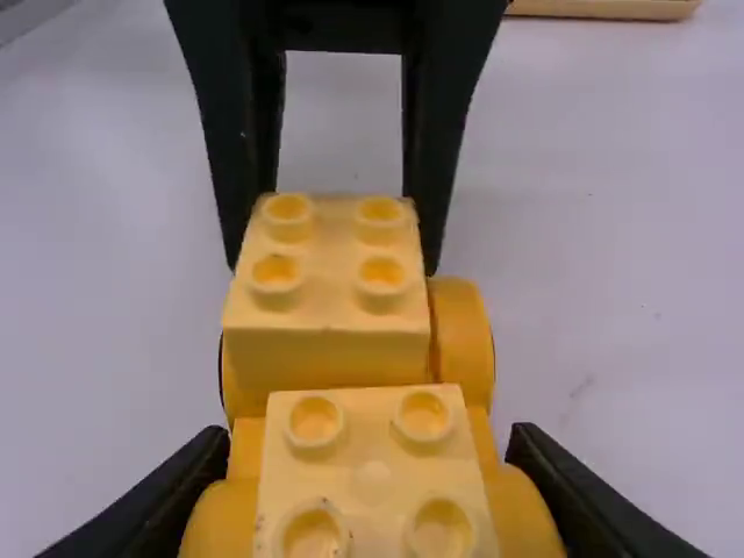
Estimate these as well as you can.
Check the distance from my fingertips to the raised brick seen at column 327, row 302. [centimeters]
3.8 centimeters
